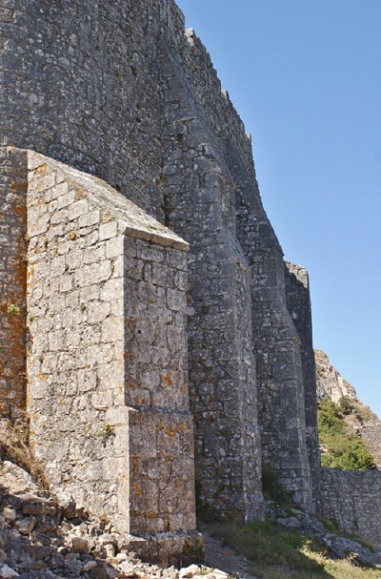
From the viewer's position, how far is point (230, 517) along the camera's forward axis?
39.0 ft

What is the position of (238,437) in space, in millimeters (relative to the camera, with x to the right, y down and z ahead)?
(715, 2195, 12227)

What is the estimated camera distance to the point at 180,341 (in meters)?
9.37

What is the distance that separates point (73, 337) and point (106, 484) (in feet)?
5.71

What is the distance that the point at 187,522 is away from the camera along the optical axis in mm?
8758

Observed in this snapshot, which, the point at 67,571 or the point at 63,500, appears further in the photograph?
the point at 63,500

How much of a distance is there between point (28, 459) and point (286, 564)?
3855 mm

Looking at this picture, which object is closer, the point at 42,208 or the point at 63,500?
the point at 63,500

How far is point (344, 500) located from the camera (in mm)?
20438

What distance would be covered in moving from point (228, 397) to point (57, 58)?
551 centimetres

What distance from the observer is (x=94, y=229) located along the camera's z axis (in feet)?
30.7

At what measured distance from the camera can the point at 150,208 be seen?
13484 mm

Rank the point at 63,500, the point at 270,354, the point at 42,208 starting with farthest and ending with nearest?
the point at 270,354
the point at 42,208
the point at 63,500

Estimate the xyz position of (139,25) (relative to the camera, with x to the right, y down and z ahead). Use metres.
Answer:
(-0.89, -4.62, 14.38)

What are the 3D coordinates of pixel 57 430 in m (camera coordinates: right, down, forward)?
(-1.49, 1.58, 9.22)

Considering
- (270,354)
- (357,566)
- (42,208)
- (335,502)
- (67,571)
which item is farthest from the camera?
(335,502)

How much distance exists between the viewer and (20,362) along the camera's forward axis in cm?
994

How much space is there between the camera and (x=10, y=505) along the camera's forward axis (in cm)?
770

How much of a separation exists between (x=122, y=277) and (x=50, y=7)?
494 cm

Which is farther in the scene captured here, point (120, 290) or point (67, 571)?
point (120, 290)

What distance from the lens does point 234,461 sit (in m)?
12.1

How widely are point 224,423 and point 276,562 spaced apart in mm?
2317

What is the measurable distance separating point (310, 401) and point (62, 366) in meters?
10.4
